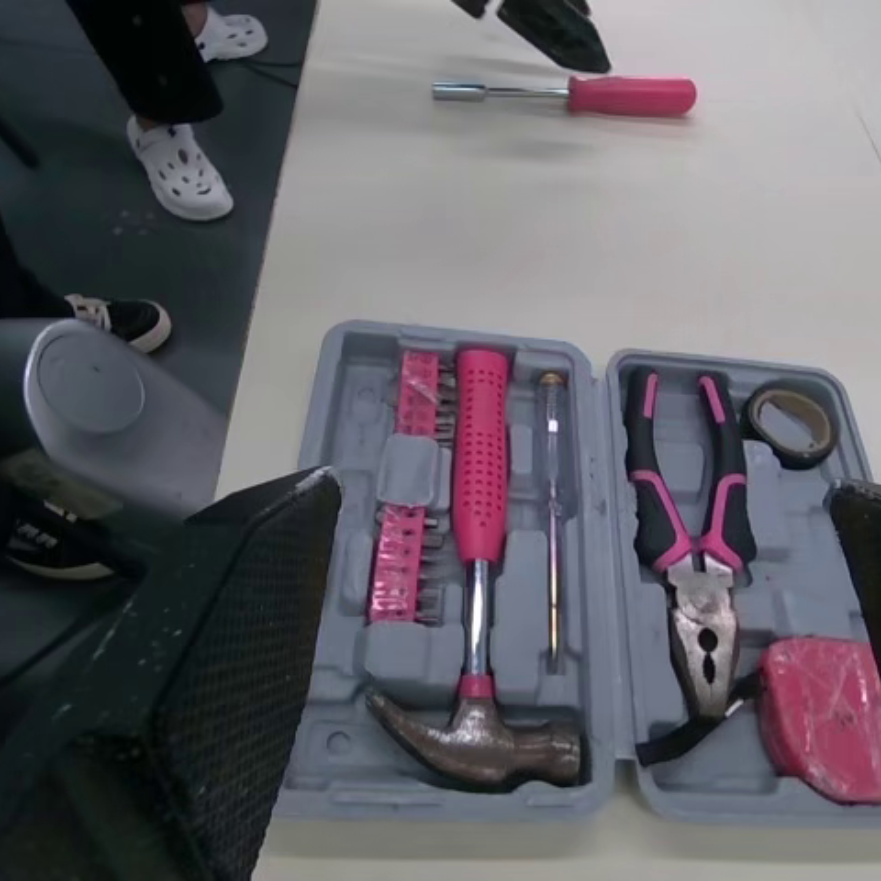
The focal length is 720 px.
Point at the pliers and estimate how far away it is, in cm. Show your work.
Pixel: (700, 569)
Opposite edges: (636, 547), (753, 535)
Apparent span = √((753 - 636)² + (547 - 535)²) = 118 px
Real span ≈ 4.8 cm
Distance from the camera = focal length · real span / apparent span = 720 · 4.8 / 118 = 29.3 cm
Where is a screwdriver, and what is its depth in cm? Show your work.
Pixel: (613, 96)
Opposite edges: (434, 97), (696, 97)
Apparent span = 696 - 434 = 262 px
Real span ≈ 17.2 cm
Distance from the camera = focal length · real span / apparent span = 720 · 17.2 / 262 = 47.3 cm
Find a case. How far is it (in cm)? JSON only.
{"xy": [617, 687], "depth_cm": 25.4}
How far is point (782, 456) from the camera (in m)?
0.324
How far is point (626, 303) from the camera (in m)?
0.382
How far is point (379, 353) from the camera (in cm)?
32.7
